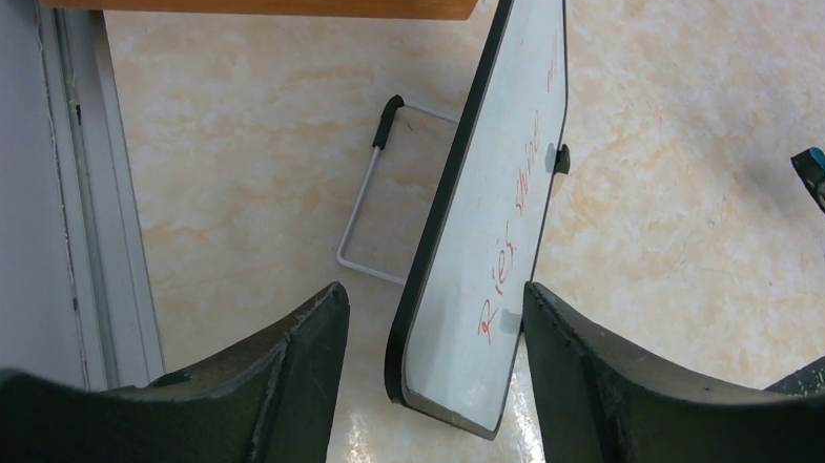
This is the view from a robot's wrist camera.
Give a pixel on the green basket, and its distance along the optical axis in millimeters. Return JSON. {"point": null, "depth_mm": null}
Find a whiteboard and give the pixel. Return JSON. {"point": [496, 226]}
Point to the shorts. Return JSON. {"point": null}
